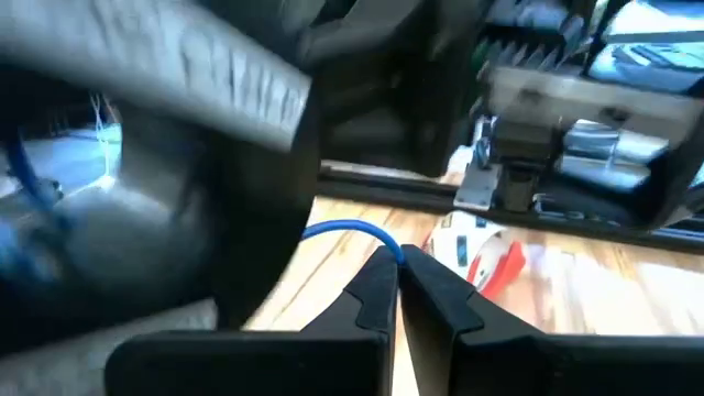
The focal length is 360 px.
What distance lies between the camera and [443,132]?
10.7 cm

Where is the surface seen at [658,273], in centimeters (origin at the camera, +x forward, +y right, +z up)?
(39.6, 34.1, -8.1)

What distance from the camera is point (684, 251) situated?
1.391ft

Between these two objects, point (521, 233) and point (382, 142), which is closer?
point (382, 142)

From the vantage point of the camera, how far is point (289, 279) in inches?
16.35

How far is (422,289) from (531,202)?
19.27 inches

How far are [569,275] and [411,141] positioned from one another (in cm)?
38.0

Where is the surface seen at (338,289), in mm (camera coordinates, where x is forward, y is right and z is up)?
(396, -19, -98)

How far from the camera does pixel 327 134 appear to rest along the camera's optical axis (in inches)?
3.88

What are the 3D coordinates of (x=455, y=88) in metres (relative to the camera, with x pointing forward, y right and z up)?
(0.099, 0.028, 0.031)

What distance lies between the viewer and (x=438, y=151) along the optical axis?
110 millimetres

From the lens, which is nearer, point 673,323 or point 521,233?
point 673,323

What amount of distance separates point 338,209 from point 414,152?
17.79 inches

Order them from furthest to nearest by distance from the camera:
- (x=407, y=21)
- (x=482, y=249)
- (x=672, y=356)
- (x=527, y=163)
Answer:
(x=527, y=163)
(x=482, y=249)
(x=407, y=21)
(x=672, y=356)

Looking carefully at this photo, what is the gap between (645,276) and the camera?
0.39 metres

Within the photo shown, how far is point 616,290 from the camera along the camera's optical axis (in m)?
0.37

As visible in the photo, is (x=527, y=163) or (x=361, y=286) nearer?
(x=361, y=286)

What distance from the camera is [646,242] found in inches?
17.21

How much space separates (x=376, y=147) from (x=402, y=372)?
0.25 m

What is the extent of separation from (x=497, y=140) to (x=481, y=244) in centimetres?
19.4

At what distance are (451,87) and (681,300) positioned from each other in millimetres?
422

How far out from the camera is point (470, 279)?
323mm

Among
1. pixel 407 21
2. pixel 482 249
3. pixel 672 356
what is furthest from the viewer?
pixel 482 249
